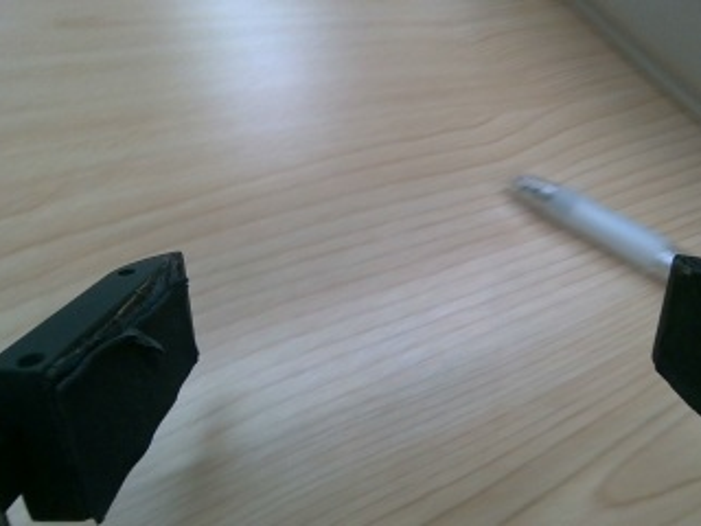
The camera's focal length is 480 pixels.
The spot at pixel (x=691, y=147) and the pen located at (x=594, y=220): distance in centimetres? No need to be exact. Leave out the unit. Answer: 8
I'm wondering how far the spot at pixel (x=79, y=220) is from the spot at pixel (x=119, y=69). Answer in centimetres. No need to be exact. Leave out the unit. Answer: 7
Along the viewing direction, how far away is the pen located at (x=594, y=220) in centimetres? No need to be exact. Leave out the unit. Answer: 15
From where this photo was taken, how far away is the spot at pixel (x=336, y=327) in centimetres? No need to be exact. Leave out the unit. Answer: 13
How far from the camera would you say the spot at pixel (x=277, y=176) is in centimetres? No need to be exact. Leave out the unit. Answer: 16
